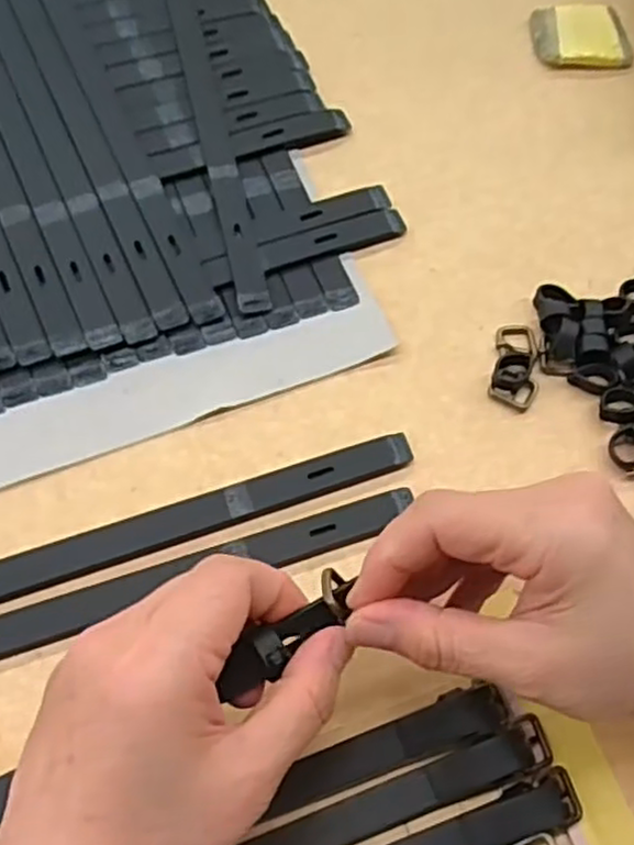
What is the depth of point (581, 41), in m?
0.466
